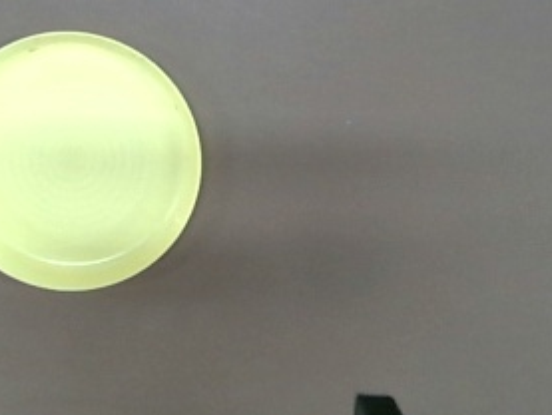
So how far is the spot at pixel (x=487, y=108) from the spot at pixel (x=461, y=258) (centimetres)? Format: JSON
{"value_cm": 11.3}

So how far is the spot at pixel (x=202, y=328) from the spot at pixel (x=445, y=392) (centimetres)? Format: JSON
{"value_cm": 19.3}

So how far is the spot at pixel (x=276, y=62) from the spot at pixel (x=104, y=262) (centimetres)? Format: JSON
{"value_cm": 18.9}

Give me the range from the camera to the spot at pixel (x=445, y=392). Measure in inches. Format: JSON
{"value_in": 24.5}

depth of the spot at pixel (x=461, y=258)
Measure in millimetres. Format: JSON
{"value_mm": 599}

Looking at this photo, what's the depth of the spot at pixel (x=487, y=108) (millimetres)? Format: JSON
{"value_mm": 574}

